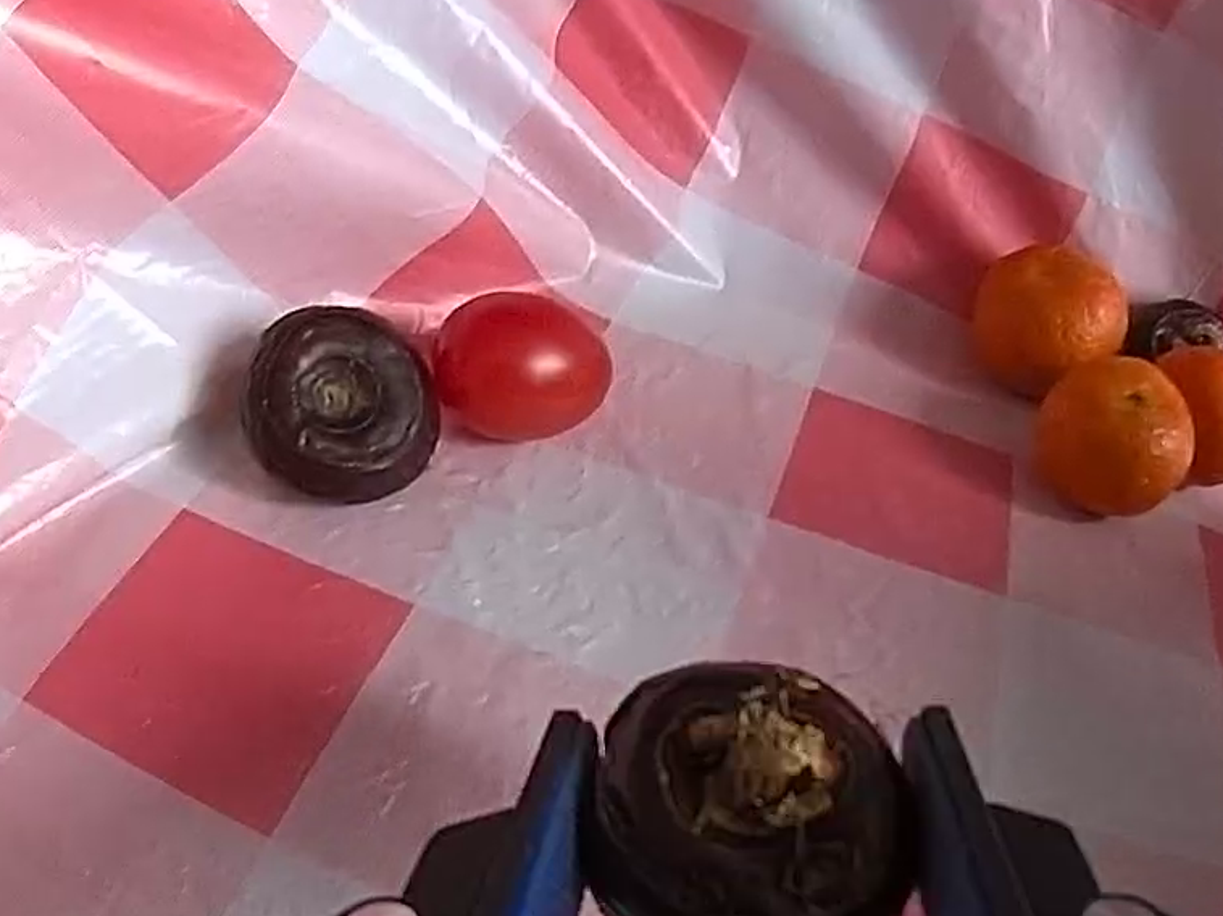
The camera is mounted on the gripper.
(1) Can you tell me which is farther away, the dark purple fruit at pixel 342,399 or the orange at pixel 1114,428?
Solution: The orange.
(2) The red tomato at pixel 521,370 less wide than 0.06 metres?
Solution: Yep.
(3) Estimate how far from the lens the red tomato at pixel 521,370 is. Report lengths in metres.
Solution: 0.207 metres.
